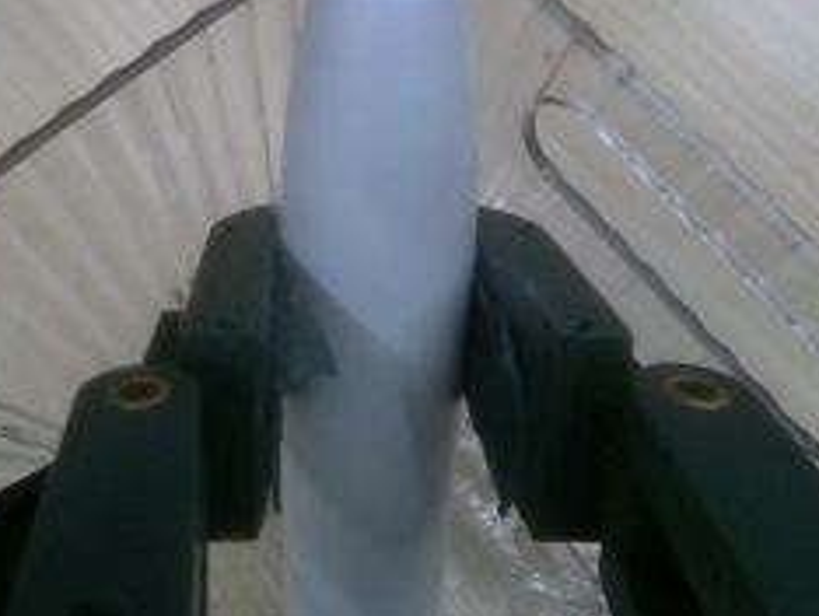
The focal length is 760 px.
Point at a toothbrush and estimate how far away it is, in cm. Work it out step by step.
Position in the image: (379, 117)
Opposite edges: (281, 217), (474, 217)
Apparent size = 474 - 281 = 193 px
Physical size ≈ 2.3 cm
Depth = focal length × physical size / apparent size = 760 × 2.3 / 193 = 9.1 cm
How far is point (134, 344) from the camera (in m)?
0.186
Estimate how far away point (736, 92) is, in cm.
21.6
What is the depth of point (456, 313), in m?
0.092
